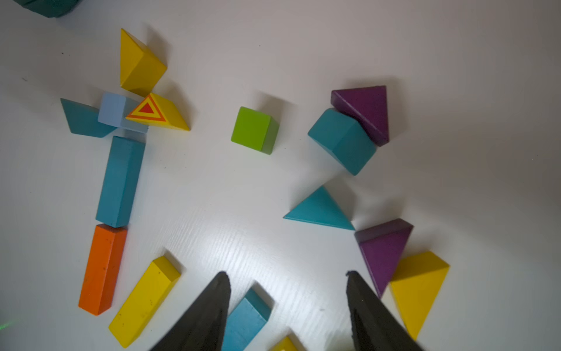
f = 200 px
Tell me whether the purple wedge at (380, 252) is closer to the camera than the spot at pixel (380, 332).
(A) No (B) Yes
A
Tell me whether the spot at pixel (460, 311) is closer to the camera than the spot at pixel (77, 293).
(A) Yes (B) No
A
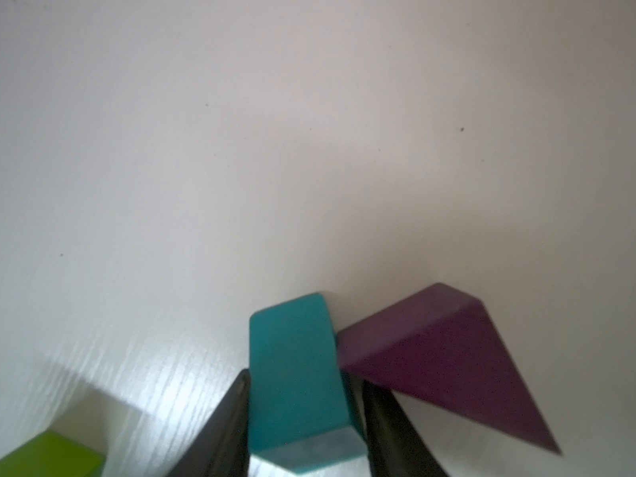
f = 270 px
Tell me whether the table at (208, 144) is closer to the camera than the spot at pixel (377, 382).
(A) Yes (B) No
B
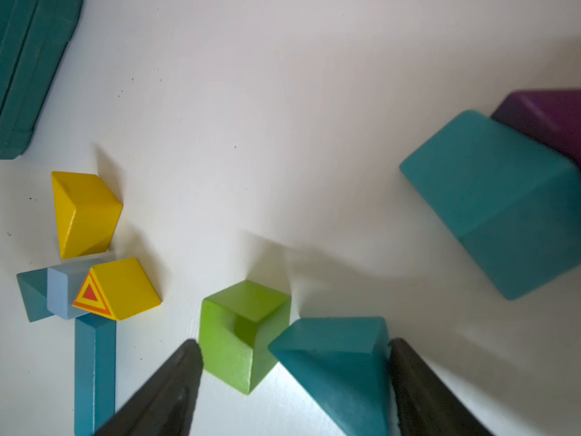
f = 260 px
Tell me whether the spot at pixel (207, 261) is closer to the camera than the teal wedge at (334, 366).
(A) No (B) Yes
A
